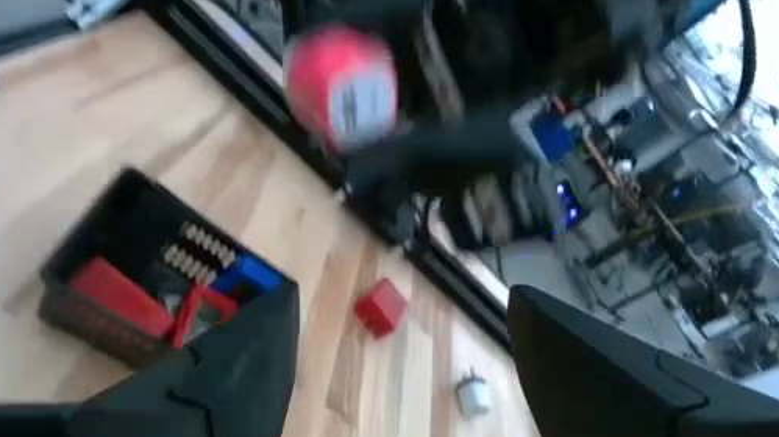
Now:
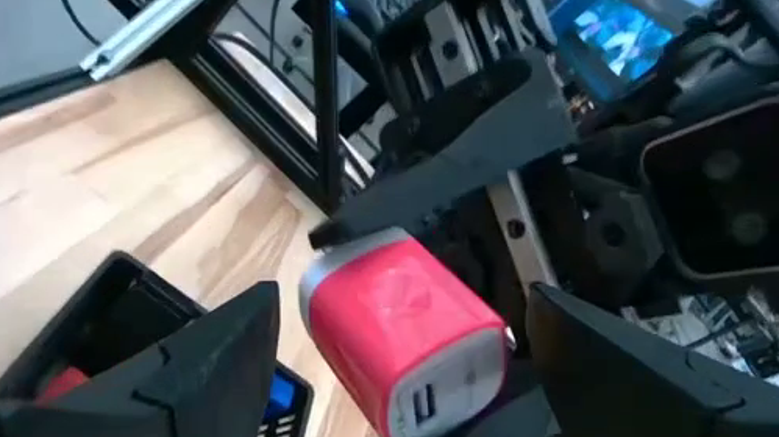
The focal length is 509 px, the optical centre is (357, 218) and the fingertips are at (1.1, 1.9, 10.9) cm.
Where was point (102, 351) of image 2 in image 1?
[118, 254]
